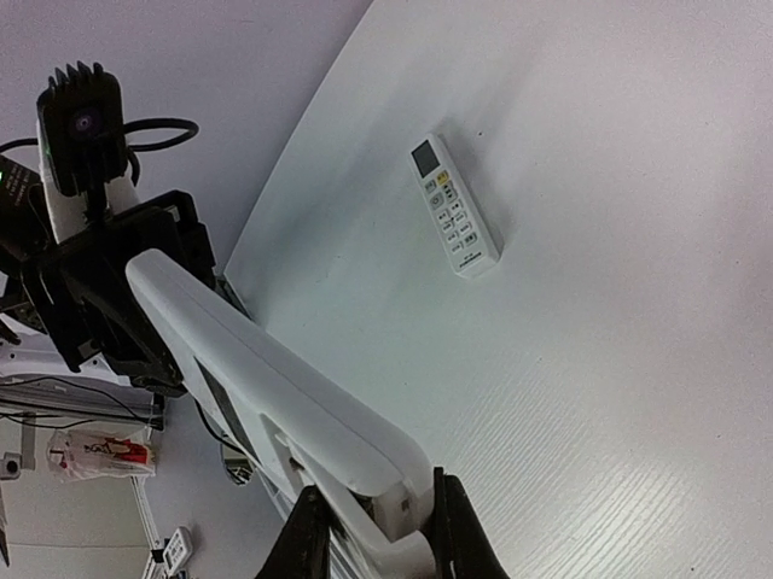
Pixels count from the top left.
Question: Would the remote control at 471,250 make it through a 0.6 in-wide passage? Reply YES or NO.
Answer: NO

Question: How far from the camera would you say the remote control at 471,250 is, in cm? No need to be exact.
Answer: 32 cm

